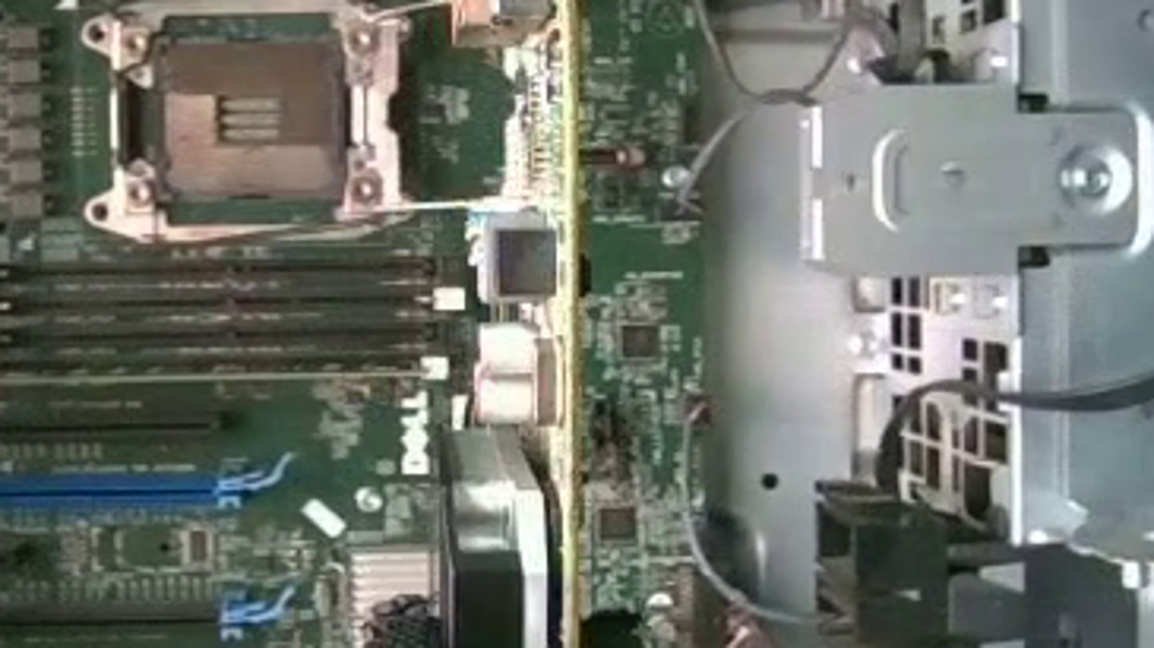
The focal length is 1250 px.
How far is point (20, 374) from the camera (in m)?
0.39
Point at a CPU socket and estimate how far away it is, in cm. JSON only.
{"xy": [245, 99], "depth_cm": 39.1}
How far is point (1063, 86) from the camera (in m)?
0.32
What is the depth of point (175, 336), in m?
0.39
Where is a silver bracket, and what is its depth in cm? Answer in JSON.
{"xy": [927, 178], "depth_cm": 31.8}
